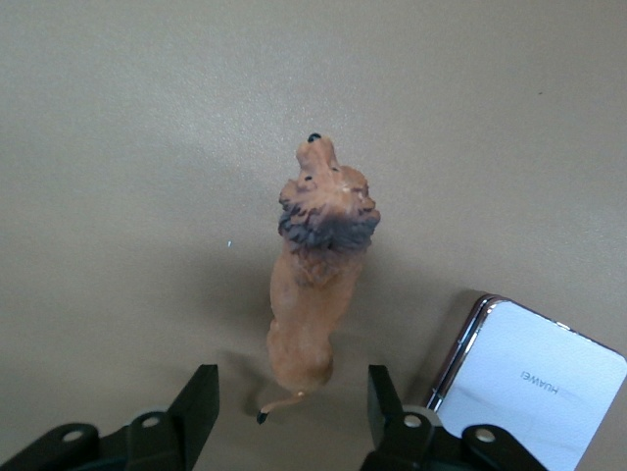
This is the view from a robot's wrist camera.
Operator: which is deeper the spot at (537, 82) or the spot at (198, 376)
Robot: the spot at (537, 82)
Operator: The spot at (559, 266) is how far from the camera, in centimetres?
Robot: around 19.0 centimeters
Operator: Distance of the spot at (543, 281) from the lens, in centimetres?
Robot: around 19.0 centimeters
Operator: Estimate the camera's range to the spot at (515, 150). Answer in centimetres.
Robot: around 18.3 centimeters
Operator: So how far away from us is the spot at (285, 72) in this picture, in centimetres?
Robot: around 17.6 centimeters
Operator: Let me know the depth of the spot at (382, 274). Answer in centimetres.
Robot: around 18.6 centimeters
